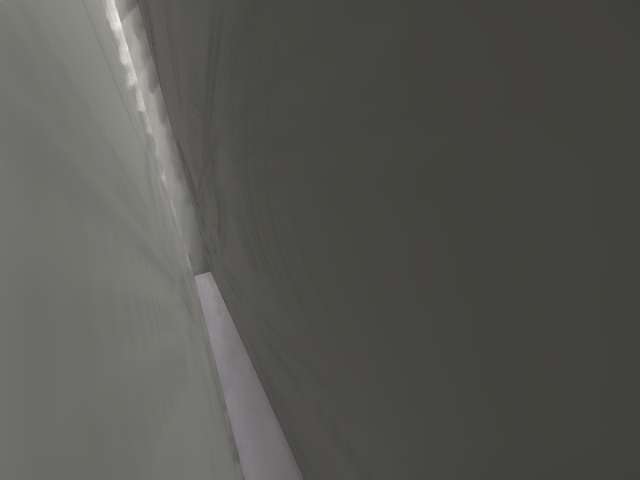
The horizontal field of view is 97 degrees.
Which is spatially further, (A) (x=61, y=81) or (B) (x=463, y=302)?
(B) (x=463, y=302)

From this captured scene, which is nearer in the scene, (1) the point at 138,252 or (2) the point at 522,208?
(2) the point at 522,208

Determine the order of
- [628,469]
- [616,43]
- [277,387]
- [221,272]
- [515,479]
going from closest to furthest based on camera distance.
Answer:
1. [616,43]
2. [628,469]
3. [515,479]
4. [277,387]
5. [221,272]

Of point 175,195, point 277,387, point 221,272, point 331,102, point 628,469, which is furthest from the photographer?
point 175,195

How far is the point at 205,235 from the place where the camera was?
2.15 meters

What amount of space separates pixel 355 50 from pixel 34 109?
174mm

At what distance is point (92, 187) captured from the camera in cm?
12.2

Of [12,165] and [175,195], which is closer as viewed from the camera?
[12,165]

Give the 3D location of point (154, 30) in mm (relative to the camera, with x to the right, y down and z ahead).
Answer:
(-894, -1132, 1538)

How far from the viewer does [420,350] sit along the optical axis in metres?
0.21

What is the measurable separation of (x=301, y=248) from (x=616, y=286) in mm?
304

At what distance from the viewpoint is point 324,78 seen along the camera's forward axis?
229 millimetres

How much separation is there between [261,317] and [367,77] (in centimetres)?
72.9

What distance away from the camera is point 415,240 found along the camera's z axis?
0.18m

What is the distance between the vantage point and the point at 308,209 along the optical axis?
323 mm

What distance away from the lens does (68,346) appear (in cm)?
6.5

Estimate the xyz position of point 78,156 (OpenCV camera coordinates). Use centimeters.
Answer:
(-9.8, -3.4, 11.5)

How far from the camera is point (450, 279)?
167 mm

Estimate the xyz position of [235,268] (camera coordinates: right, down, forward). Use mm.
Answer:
(-311, 105, 1048)

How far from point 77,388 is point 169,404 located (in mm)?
104

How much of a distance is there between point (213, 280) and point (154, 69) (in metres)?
1.91

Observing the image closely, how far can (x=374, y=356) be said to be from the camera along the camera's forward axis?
0.27 m

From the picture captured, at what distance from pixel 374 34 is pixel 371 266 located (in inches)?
6.32
